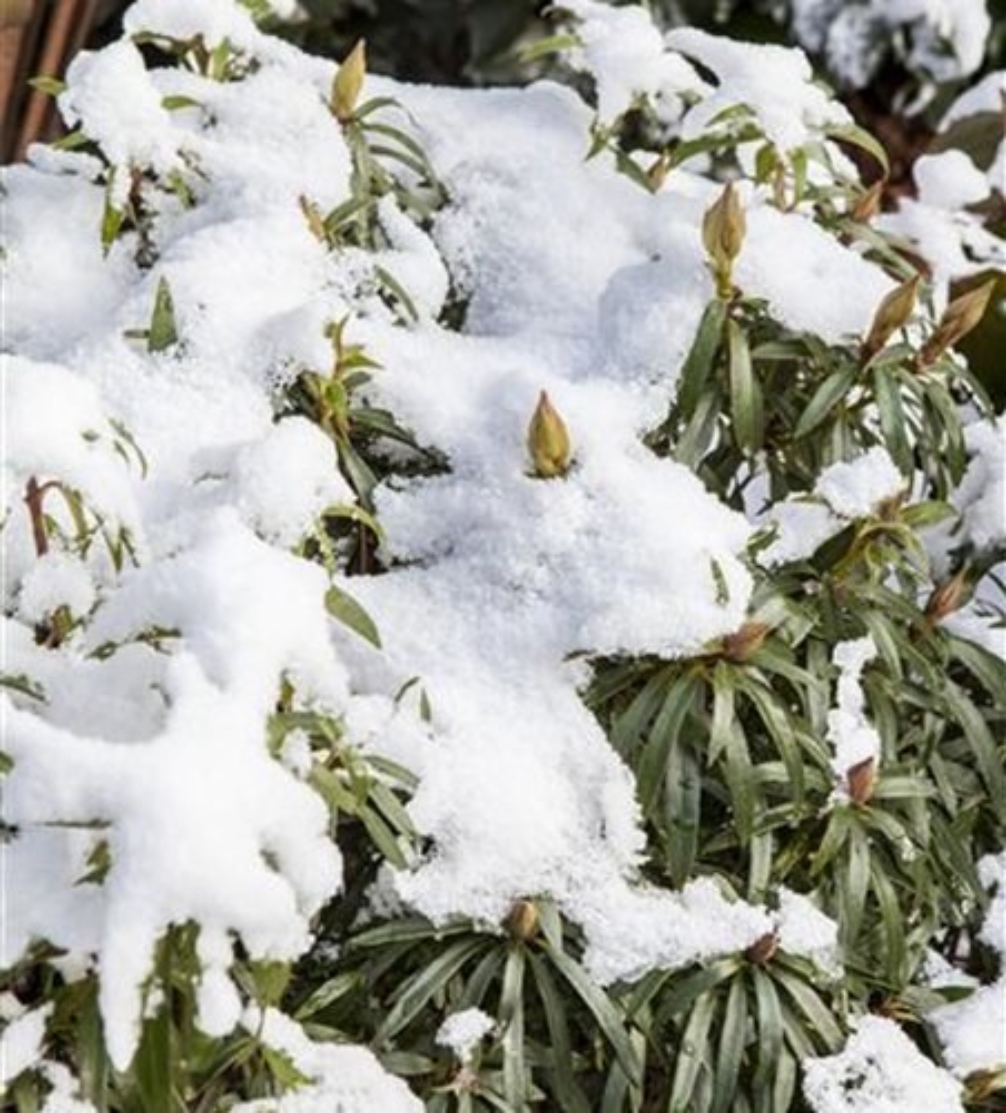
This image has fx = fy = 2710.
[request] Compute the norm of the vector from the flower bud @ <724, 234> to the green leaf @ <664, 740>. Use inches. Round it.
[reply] Roughly 11 in.
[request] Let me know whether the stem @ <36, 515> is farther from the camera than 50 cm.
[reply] Yes.
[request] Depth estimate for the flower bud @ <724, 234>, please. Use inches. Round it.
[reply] The flower bud @ <724, 234> sits about 55 in away.
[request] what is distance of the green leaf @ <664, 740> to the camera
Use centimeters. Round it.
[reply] Close to 130 cm.
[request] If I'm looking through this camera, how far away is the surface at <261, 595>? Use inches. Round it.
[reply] That's 46 in.
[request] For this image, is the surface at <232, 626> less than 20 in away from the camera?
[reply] No.
